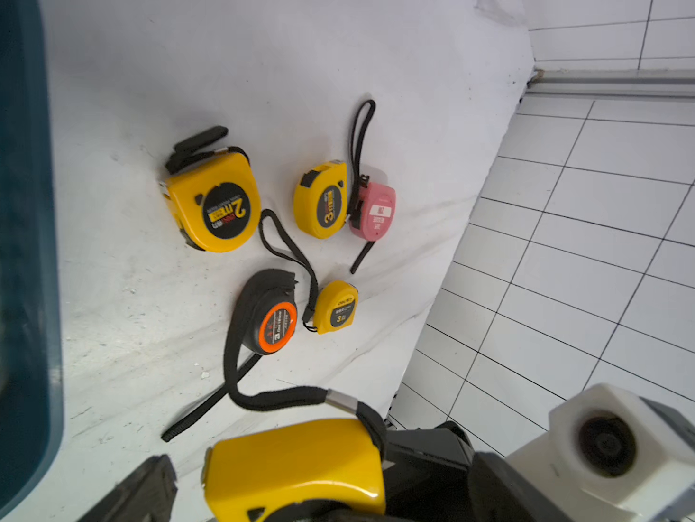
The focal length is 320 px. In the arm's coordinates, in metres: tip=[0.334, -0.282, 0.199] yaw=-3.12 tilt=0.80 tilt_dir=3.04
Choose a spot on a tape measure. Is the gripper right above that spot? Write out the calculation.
Tape measure: at (210, 191)
Where the gripper would land: (108, 261)
Offset right in the image ≈ 0.062 m
Offset up in the image ≈ 0.035 m
Image right, in the arm's axes = (cos(yaw), sin(yaw)) = (cos(-3.12), sin(-3.12)) = (-1.000, -0.022)
Image up, in the arm's axes = (-sin(yaw), cos(yaw)) = (0.022, -1.000)
Move = offset right × image right + offset up × image up = 0.062 × (-1.000, -0.022) + 0.035 × (0.022, -1.000) = (-0.061, -0.036) m
Target = tip + move = (0.334, -0.282) + (-0.061, -0.036) = (0.273, -0.318) m
Length of the move = √((-0.061)² + (-0.036)²) = 0.071 m
Lined up (within 0.02 m)? 0.071 ≥ 0.02, so no
